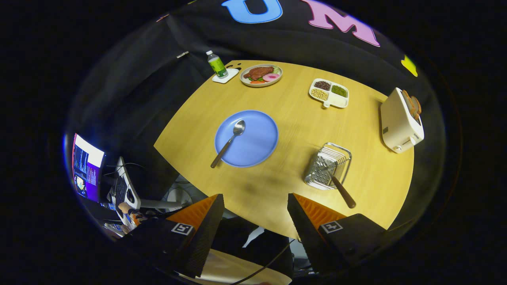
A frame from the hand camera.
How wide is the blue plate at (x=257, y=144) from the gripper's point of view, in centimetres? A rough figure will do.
~20 cm
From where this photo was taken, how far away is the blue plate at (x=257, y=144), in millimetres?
~378 mm
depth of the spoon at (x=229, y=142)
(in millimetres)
~384 mm
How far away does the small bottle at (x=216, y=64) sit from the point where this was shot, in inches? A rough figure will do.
~19 in
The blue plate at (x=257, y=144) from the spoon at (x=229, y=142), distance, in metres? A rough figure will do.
~0.08 m
